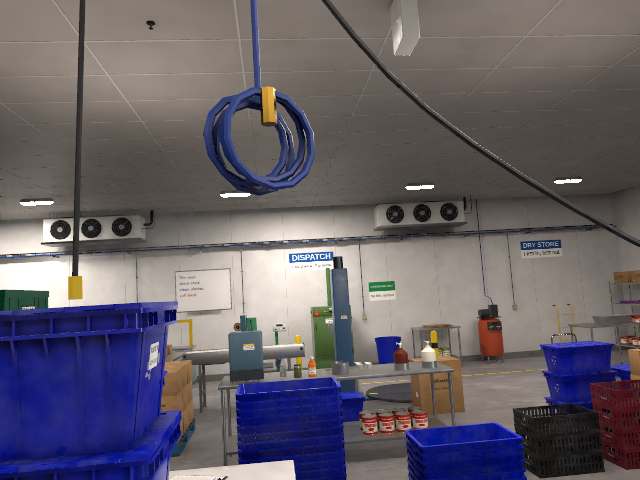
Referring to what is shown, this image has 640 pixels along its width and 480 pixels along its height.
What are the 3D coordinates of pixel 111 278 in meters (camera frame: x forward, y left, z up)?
(11.070, 4.485, -0.828)

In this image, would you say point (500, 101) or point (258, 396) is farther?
point (500, 101)

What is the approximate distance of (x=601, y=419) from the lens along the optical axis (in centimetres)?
485.9

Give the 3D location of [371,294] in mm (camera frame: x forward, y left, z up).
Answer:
(11551, -1156, -1223)

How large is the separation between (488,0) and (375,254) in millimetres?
8257

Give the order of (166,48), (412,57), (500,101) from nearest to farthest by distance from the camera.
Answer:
(166,48)
(412,57)
(500,101)

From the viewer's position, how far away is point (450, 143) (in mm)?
7247

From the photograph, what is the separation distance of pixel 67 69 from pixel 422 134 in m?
4.228

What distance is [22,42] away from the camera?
3838 mm

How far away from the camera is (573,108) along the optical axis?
608.4 centimetres

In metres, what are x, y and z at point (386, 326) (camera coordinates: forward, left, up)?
(11.505, -1.487, -1.934)

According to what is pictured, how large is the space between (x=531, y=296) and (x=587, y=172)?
3.339 metres

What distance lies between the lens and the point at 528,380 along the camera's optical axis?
29.333ft

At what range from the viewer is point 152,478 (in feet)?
3.535

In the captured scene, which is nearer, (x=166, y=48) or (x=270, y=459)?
(x=270, y=459)

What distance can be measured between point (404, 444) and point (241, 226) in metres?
6.862

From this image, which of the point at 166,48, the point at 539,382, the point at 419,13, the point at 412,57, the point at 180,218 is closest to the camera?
the point at 419,13

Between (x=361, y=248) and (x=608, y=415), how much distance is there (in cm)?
726.1

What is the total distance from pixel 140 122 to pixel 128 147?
0.982 metres

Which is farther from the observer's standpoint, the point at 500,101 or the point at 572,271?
the point at 572,271

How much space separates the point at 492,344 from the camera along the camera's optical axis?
1103.3 cm

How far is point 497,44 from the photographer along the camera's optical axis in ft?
14.245

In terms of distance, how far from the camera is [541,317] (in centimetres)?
1186.0
